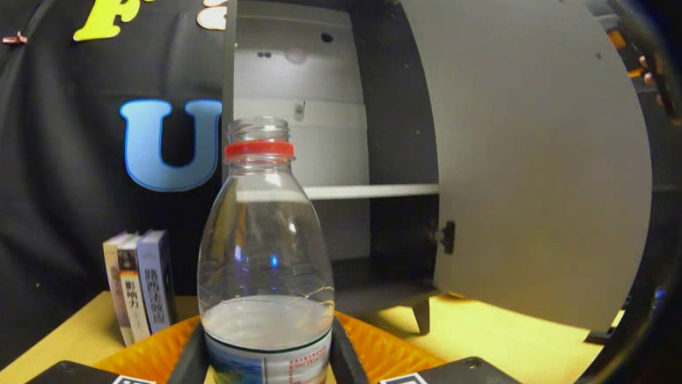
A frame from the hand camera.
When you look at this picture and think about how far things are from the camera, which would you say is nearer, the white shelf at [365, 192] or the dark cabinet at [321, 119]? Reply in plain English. The white shelf at [365, 192] and the dark cabinet at [321, 119] differ in depth, and the closer of them is the white shelf.
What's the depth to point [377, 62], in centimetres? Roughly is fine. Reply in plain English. Measured from the camera, point [377, 62] is 64 centimetres away.
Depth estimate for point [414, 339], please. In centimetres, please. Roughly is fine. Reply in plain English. Seen from the camera, point [414, 339] lies at a depth of 49 centimetres.
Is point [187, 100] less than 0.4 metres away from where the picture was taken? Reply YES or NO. NO
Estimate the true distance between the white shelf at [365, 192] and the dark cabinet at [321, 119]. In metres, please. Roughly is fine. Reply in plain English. As the crow flies, the white shelf at [365, 192] to the dark cabinet at [321, 119] is 0.35 metres.
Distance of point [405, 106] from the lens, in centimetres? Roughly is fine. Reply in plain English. Point [405, 106] lies at roughly 56 centimetres from the camera.
